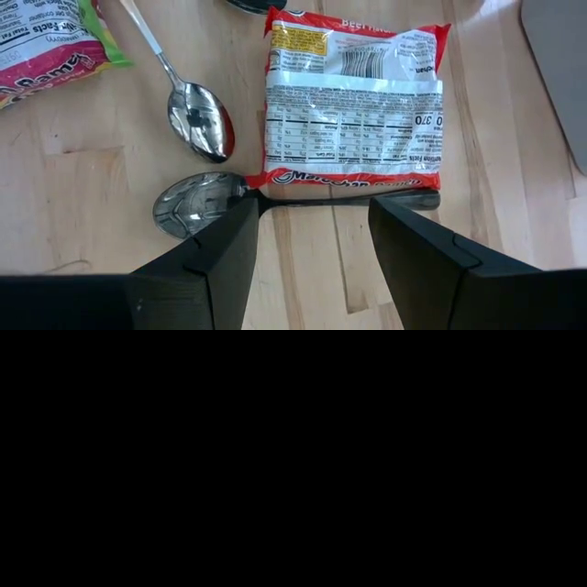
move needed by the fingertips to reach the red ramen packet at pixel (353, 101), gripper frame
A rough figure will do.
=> That's 3 centimetres to the right, 3 centimetres up and 9 centimetres forward.
